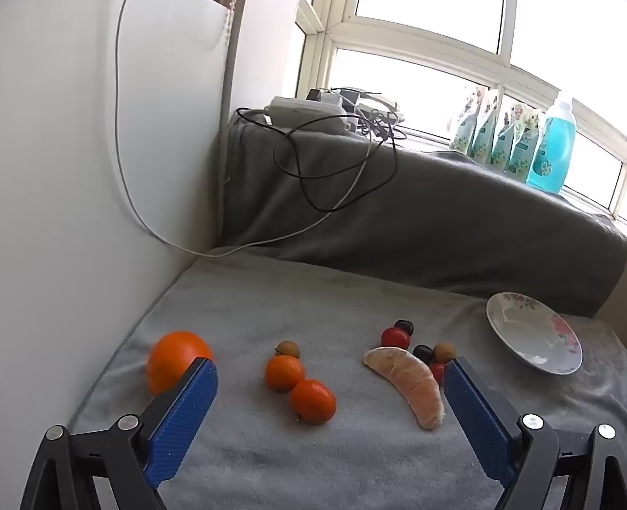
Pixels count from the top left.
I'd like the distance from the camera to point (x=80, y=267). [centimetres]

~20.4 centimetres

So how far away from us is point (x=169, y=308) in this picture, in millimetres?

~329 millimetres

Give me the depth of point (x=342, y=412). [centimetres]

~24.4 centimetres

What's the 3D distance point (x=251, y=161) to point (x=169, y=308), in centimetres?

~24.3 centimetres

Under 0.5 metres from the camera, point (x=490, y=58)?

nope

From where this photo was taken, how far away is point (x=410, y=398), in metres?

~0.257 metres

